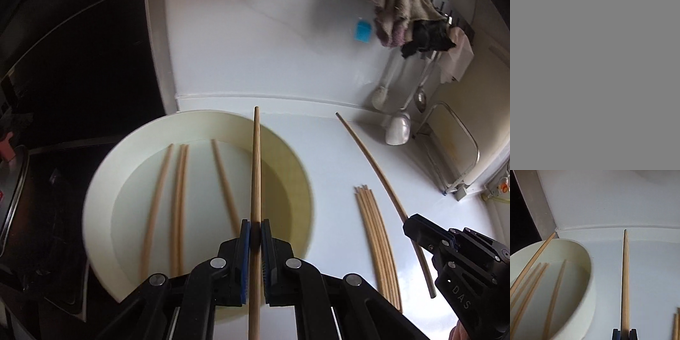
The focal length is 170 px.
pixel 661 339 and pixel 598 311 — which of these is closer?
pixel 661 339

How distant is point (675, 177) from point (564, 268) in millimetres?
313

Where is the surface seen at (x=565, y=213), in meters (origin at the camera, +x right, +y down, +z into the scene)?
(-0.087, -0.120, 0.477)

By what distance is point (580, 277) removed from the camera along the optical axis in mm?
338

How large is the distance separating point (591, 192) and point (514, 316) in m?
0.33

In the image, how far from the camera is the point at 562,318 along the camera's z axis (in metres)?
0.27

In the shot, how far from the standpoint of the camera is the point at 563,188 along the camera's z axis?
1.401ft

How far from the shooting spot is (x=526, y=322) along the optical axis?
11.12 inches

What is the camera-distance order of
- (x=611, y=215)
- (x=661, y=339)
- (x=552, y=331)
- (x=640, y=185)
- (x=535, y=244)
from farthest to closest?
1. (x=611, y=215)
2. (x=535, y=244)
3. (x=640, y=185)
4. (x=552, y=331)
5. (x=661, y=339)

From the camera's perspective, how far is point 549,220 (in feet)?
1.58

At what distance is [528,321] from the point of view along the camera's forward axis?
0.933ft

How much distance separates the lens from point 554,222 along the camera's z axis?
0.50 metres

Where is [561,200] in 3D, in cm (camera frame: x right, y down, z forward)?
(-9.5, -15.3, 45.2)

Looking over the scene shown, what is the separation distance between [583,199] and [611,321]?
30.9 cm

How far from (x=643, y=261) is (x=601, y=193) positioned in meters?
0.20

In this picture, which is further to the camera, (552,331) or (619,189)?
(619,189)

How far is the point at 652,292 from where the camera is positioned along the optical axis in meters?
0.30

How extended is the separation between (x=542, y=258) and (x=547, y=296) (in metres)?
0.12

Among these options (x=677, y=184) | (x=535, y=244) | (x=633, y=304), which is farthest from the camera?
(x=535, y=244)

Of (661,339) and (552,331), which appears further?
(552,331)

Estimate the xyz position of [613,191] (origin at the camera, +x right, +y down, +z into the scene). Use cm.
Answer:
(3.9, -15.3, 39.3)

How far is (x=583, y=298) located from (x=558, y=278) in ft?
0.49

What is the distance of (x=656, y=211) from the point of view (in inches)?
15.11
